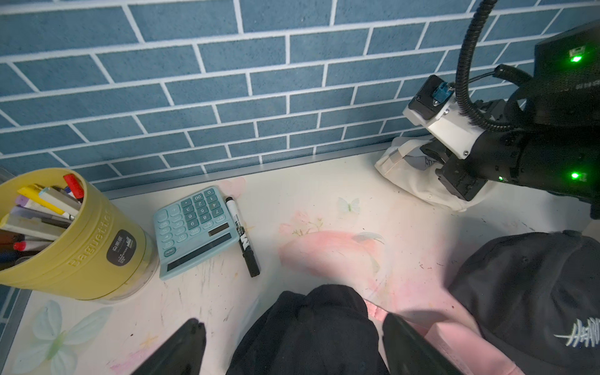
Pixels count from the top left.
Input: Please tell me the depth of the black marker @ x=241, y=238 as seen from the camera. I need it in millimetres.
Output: Looks like 346 mm.
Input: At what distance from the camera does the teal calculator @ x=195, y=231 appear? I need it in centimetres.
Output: Around 34.2 cm.
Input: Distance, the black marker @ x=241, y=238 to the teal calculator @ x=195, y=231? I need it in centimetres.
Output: That's roughly 7.4 cm.
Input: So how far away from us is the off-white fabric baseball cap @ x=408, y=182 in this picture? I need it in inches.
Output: About 14.8 in from the camera.
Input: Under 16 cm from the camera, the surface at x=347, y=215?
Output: No.
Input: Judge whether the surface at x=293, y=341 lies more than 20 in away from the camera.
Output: No.
